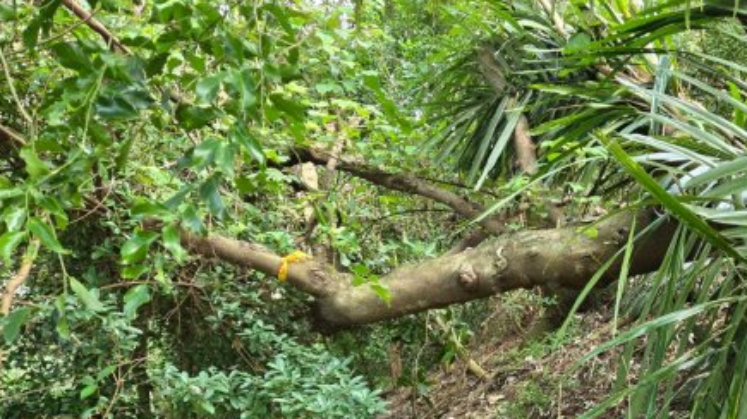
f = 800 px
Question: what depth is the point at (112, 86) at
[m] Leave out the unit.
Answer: 1.65

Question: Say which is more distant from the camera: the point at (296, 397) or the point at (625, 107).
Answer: point at (296, 397)

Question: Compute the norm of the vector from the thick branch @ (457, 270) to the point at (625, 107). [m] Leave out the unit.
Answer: 0.97

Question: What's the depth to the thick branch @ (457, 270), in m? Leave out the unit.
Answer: 3.26

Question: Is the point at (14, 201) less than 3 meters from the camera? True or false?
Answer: True

